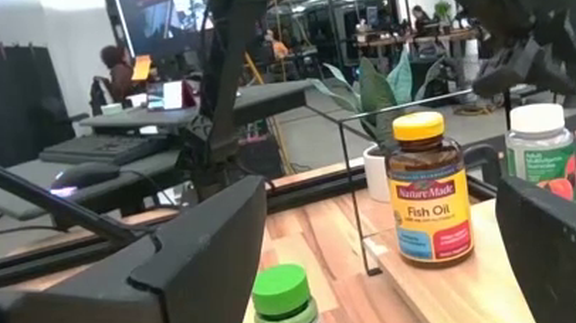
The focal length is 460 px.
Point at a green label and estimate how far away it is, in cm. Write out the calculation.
Pixel: (546, 167)
Edge pixels: (510, 172), (575, 172)
Span in pixels = 575 - 510 = 65 px
Actual span ~ 6.6 cm
Distance from the camera = focal length * actual span / span in pixels = 460 * 6.6 / 65 = 46.7 cm
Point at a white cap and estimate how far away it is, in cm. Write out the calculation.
Pixel: (534, 118)
Edge pixels: (511, 118), (563, 118)
Span in pixels = 563 - 511 = 52 px
Actual span ~ 5.1 cm
Distance from the camera = focal length * actual span / span in pixels = 460 * 5.1 / 52 = 45.1 cm
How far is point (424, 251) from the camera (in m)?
0.415
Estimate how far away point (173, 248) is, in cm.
6.9
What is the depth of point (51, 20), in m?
4.298
